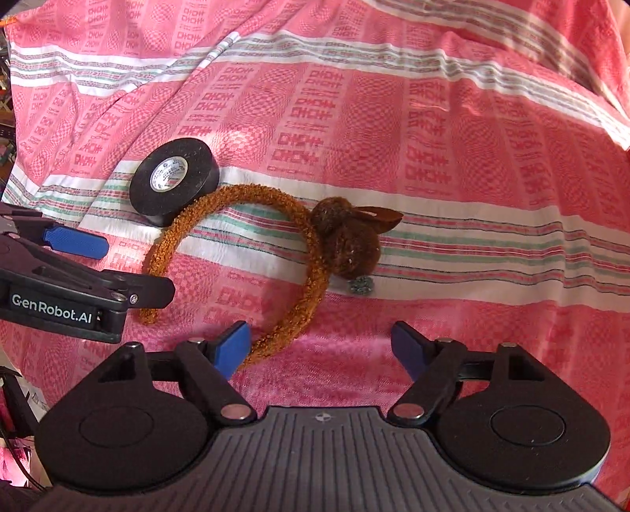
Input: What's the distance to the spot at (154,201) from the camera position?
Output: The scene depth at the spot at (154,201) is 20.1 centimetres.
Input: Which is closest to the camera between the spot at (347,331) and the tape?
Output: Between the spot at (347,331) and the tape, the lens is nearest to the spot at (347,331).
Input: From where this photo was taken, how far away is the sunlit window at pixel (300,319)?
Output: I don't see any sunlit window in this image.
